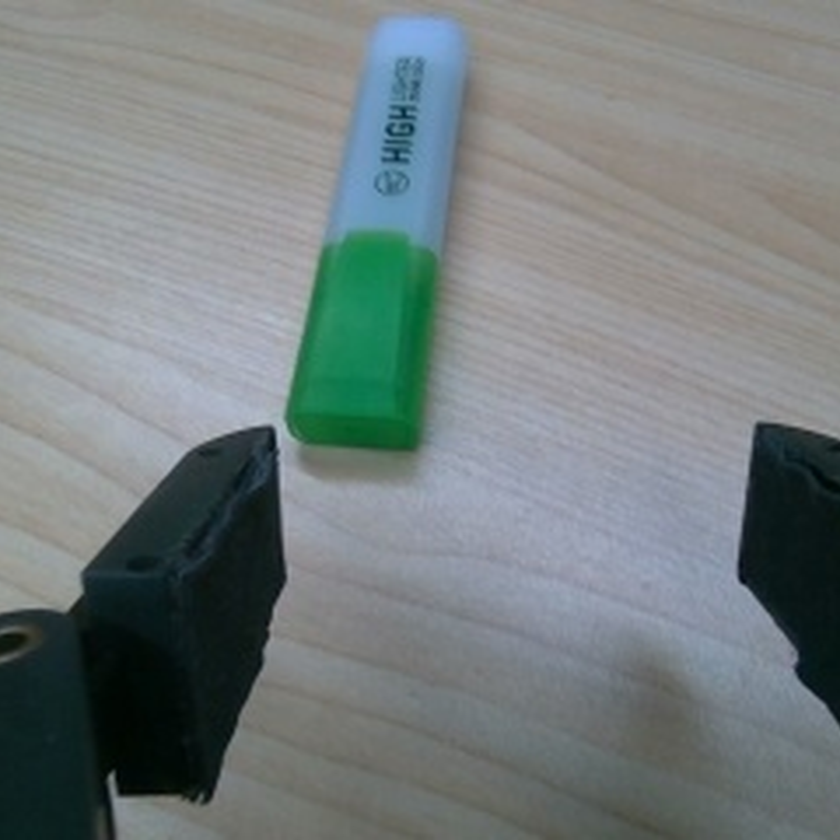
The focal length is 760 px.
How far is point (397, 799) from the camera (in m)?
0.115
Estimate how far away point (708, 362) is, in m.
0.155
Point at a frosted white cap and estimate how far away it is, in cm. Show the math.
Position in the image: (393, 183)
Edges: (352, 126), (453, 139)
Span in the image = sqrt((453 - 352)**2 + (139 - 126)**2) = 102 px
Physical span ~ 2.3 cm
Depth = focal length * physical span / span in the image = 760 * 2.3 / 102 = 17.1 cm
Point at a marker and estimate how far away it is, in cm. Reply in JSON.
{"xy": [358, 393], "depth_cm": 13.4}
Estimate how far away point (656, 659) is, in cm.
12.5
